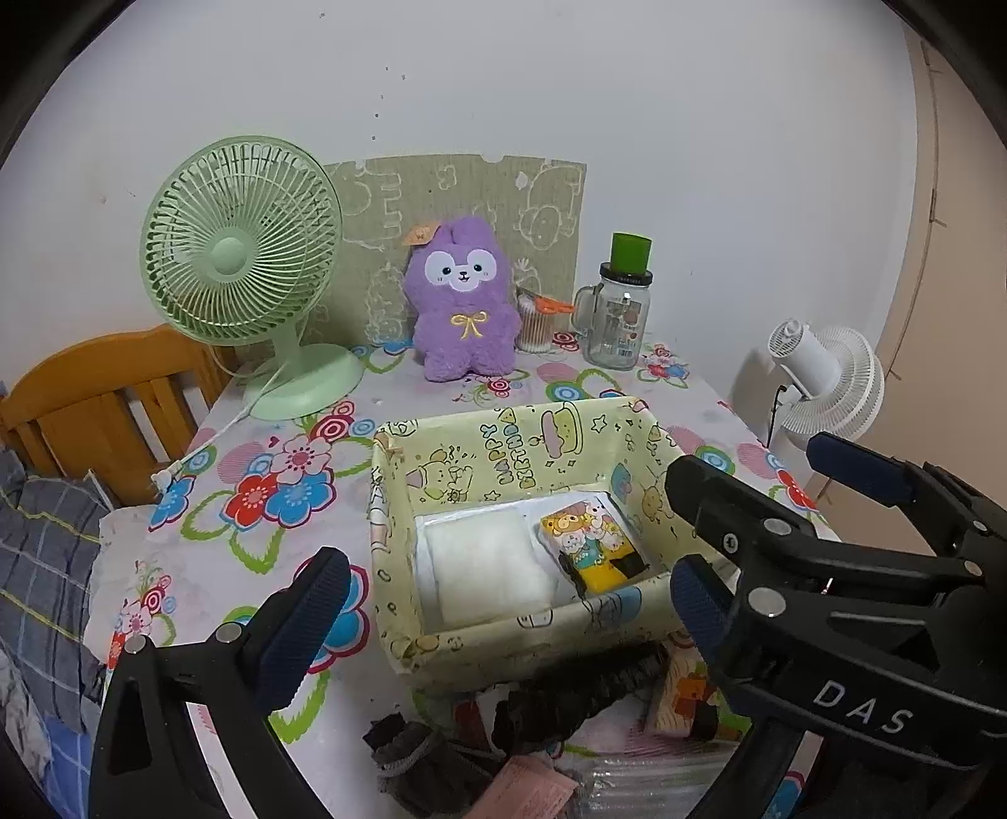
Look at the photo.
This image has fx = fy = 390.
> So that the arms' paths don't cross, which object should the left-hand arm in the image handle, the purple plush rabbit at pixel (459, 277) or the green desk fan at pixel (243, 231)?
The green desk fan
> After a horizontal mirror of the image, is the white fan at pixel (834, 368) found to the right or left of the green desk fan at pixel (243, 231)?
Left
> To shrink the gap between the white fan at pixel (834, 368) and the purple plush rabbit at pixel (459, 277), which way in the picture should the white fan at pixel (834, 368) be slid, left or right?
Left
> Suppose you tipped the photo onto its side so its top edge faced right. Which of the green desk fan at pixel (243, 231) or the white fan at pixel (834, 368) would sit nearer the left edge?
The white fan
